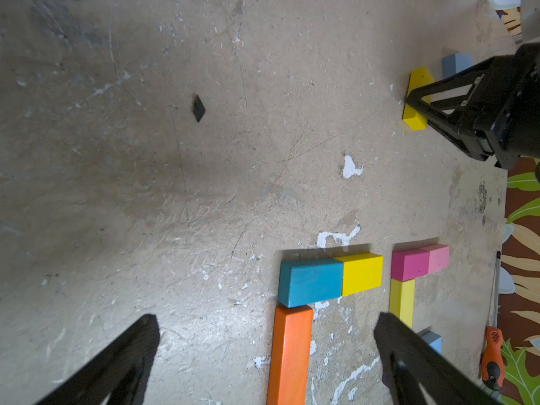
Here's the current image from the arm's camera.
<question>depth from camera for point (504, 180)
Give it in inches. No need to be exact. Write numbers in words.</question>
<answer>twenty inches</answer>
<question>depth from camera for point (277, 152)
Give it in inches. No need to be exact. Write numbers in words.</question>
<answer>seven inches</answer>
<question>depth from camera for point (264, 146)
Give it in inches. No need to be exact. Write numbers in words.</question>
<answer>seven inches</answer>
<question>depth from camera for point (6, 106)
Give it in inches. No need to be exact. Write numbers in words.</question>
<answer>four inches</answer>
